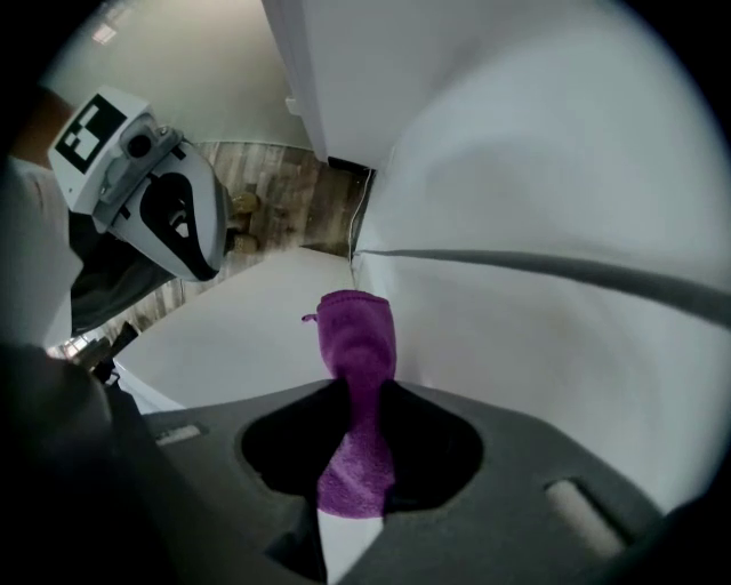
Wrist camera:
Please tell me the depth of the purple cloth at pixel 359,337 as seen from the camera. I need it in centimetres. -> 11.1 cm.
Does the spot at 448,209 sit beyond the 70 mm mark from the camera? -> Yes.
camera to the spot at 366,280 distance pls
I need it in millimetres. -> 419 mm.
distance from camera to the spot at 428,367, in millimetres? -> 136 mm.
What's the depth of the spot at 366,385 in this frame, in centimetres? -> 9.8 cm.
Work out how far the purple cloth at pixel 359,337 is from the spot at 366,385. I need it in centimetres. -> 3.1 cm.
